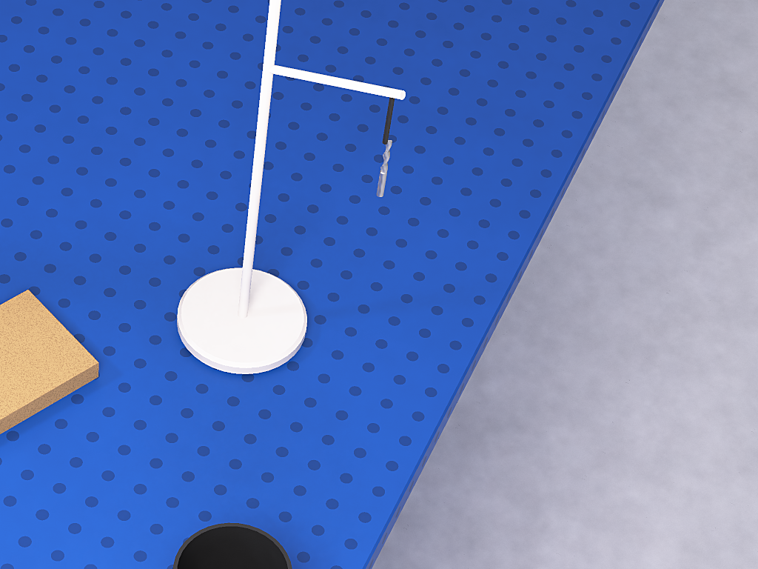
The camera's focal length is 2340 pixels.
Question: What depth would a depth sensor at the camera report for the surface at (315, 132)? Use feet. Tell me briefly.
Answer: Looks like 6.9 feet.

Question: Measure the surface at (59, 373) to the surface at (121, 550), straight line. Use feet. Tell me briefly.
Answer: roughly 0.5 feet

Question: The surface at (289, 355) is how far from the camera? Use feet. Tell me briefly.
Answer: Close to 6.3 feet.

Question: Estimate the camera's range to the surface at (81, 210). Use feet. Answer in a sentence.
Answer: It's roughly 6.6 feet from the lens.

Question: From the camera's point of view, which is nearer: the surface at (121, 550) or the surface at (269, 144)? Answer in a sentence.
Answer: Pretty sure it's the surface at (121, 550).

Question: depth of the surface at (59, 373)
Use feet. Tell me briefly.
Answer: Around 6.1 feet.

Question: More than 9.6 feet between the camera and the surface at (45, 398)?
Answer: no

